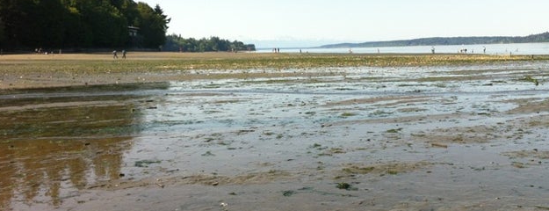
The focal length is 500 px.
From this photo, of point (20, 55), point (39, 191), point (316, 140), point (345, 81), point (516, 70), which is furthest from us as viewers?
point (20, 55)

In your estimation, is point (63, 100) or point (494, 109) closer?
point (494, 109)

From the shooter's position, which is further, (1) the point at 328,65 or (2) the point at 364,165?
(1) the point at 328,65

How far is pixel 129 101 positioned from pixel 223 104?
4.05 m

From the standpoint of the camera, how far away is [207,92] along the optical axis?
23582mm

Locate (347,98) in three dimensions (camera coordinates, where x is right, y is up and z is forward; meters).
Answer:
(2.99, 0.27, 20.42)

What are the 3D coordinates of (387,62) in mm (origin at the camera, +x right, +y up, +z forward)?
(12675, 4766, 55523)

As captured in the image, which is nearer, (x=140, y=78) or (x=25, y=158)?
(x=25, y=158)

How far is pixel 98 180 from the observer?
809 centimetres

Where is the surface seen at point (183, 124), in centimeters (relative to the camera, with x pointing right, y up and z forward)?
(-259, -53, 1422)

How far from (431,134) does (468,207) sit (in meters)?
5.76

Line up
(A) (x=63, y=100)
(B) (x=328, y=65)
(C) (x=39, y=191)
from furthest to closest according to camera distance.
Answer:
(B) (x=328, y=65)
(A) (x=63, y=100)
(C) (x=39, y=191)

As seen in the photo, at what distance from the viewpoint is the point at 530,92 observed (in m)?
22.1

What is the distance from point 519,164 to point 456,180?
1.80 meters

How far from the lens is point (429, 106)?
17372 millimetres

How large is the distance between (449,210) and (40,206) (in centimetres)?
537

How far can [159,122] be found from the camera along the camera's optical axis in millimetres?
14598

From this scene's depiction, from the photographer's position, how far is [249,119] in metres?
15.1

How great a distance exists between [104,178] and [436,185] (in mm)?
5265

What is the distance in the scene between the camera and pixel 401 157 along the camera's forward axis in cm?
952

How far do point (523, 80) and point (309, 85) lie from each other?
42.5 feet

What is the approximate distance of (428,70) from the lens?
40407 millimetres

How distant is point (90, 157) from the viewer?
986 cm
